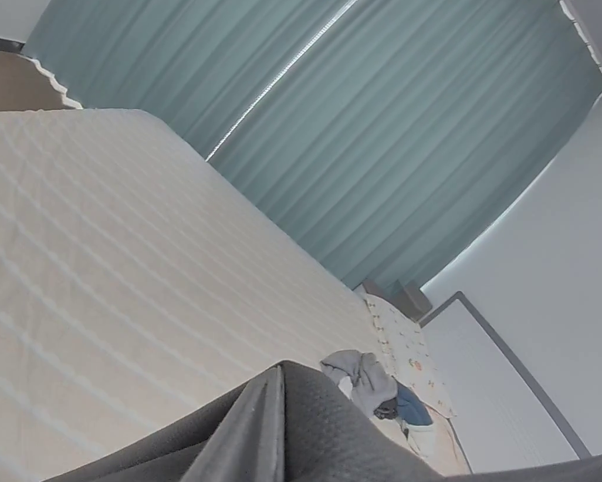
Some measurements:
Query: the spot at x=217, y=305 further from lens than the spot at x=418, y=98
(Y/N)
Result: N
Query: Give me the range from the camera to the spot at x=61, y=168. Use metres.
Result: 0.59 m
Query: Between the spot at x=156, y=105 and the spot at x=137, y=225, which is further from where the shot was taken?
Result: The spot at x=156, y=105
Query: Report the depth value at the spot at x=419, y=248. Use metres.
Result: 2.02 m
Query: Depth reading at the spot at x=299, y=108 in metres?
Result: 1.66 m
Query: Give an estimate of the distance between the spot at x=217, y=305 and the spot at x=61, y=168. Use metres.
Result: 0.51 m
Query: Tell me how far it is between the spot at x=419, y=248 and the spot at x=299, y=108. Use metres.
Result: 1.21 m
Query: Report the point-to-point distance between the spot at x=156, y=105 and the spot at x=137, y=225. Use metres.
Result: 1.29 m
